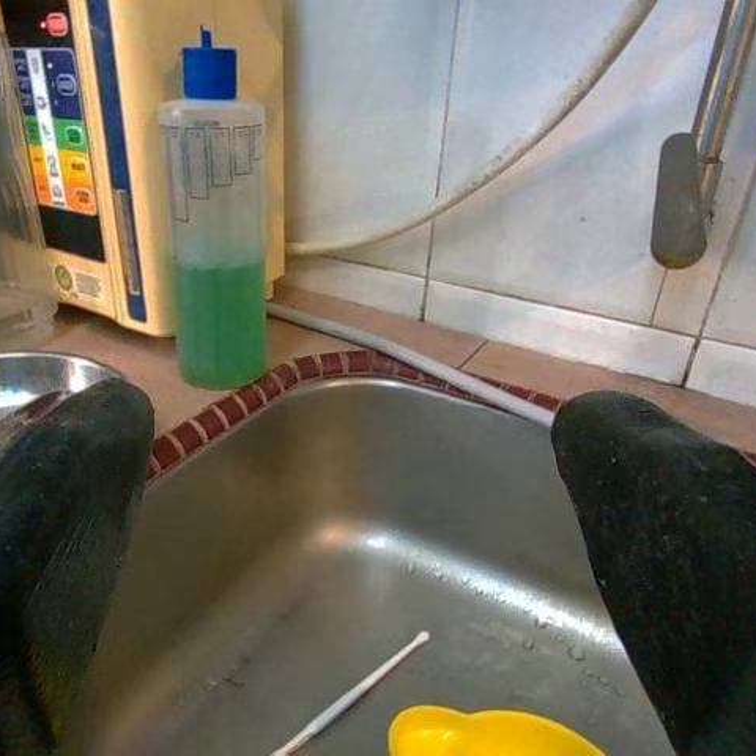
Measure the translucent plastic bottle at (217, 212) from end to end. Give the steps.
Actual size ~ 19.2 cm
Endpoints: (208, 60), (229, 388)
Apparent size = sqrt((229 - 208)**2 + (388 - 60)**2) = 329 px
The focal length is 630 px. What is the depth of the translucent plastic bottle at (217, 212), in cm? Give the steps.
Distance from the camera = focal length * actual size / apparent size = 630 * 19.2 / 329 = 36.8 cm
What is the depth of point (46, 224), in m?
0.452
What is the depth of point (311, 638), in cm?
41.8
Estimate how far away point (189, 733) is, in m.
0.362
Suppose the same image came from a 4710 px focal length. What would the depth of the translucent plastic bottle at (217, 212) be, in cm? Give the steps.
Distance from the camera = focal length * actual size / apparent size = 4710 * 19.2 / 329 = 274.9 cm
